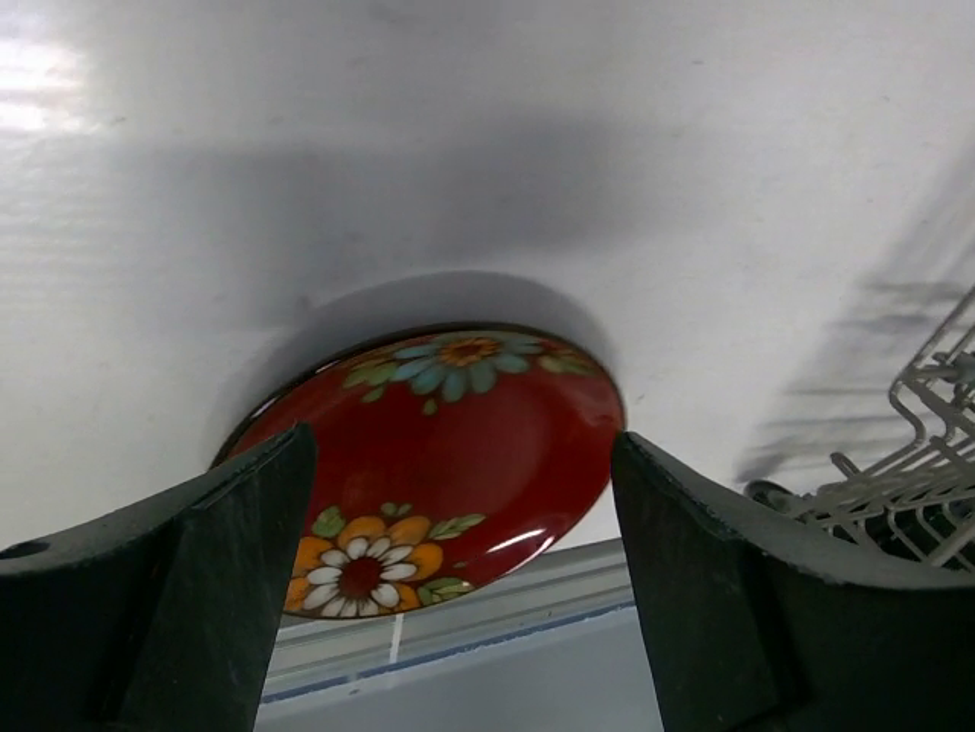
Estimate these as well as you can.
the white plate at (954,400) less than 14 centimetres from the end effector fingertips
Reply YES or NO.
can't see any white plate
